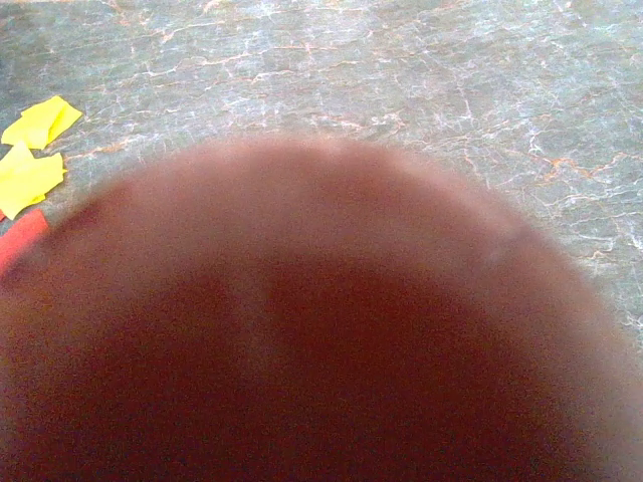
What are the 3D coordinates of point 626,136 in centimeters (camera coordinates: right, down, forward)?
(24.6, -8.3, 31.7)

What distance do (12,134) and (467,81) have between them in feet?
1.443

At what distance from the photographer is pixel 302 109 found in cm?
36.5

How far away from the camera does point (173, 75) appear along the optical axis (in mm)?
407

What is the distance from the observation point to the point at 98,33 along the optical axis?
1.502 feet

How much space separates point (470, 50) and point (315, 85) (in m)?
0.157

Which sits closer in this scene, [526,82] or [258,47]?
[526,82]

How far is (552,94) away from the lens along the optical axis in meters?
0.347

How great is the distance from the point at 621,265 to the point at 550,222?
5.2 centimetres

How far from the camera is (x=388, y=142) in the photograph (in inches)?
13.22

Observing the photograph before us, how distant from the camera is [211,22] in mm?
449

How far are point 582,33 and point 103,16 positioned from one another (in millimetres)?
536

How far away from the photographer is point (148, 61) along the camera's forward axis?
1.387ft

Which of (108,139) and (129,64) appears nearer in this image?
(108,139)

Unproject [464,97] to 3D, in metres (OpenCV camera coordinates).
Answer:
(0.126, -0.127, 0.354)

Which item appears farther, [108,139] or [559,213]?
[108,139]

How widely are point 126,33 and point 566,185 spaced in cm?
48.7

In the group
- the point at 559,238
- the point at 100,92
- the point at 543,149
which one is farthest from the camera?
the point at 100,92

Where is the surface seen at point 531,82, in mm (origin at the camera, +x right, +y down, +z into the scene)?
(189, -142, 356)

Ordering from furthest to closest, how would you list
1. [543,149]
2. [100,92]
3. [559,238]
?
[100,92] > [543,149] > [559,238]

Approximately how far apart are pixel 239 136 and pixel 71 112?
7.26 inches

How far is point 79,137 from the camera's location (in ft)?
1.226

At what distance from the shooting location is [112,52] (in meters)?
0.437
